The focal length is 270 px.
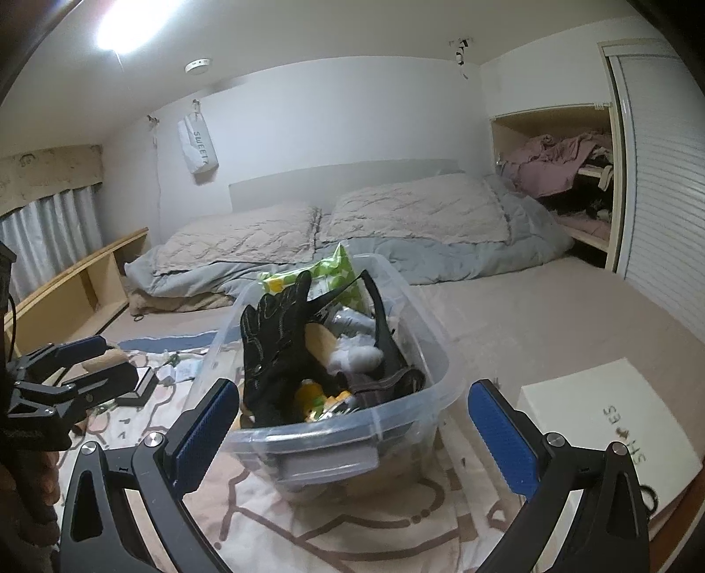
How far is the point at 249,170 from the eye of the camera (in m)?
1.13

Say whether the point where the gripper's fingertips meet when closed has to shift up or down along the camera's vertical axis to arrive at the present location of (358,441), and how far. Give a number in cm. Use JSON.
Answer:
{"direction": "down", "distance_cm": 7.4}

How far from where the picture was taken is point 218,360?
0.29m

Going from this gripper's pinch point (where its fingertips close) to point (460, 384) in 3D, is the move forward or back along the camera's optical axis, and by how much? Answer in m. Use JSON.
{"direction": "forward", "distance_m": 0.063}

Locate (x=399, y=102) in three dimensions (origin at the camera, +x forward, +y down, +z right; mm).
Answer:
(1051, -980, 216)

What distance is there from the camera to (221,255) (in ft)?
2.88

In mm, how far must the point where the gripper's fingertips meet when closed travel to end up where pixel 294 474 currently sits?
124

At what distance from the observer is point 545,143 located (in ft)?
2.84

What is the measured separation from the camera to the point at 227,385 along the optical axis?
10.0 centimetres

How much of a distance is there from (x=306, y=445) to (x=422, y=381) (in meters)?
0.11

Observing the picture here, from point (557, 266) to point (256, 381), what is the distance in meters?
0.99

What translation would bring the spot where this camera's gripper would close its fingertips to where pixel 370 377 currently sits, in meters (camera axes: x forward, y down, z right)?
(0.147, 0.041, 0.015)

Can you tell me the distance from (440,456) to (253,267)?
795 millimetres

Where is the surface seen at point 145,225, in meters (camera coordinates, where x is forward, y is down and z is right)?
(1.150, -0.439, -1.178)

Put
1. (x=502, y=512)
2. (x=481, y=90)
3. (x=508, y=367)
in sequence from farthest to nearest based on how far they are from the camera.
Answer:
(x=481, y=90) → (x=508, y=367) → (x=502, y=512)

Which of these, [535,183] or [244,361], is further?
[535,183]

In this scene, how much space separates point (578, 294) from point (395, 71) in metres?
1.26

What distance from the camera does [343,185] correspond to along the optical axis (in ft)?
3.97

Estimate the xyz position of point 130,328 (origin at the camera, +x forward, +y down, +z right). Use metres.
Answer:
(0.796, 0.097, -0.884)

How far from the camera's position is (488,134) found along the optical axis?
114.1 centimetres

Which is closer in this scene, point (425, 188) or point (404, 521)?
point (404, 521)

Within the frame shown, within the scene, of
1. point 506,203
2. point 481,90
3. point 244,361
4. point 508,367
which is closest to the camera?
point 244,361

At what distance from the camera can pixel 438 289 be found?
795 millimetres

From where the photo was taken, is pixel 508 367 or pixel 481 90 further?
pixel 481 90

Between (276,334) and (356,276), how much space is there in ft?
0.62

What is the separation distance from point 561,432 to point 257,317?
465mm

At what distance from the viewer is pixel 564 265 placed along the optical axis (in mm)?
768
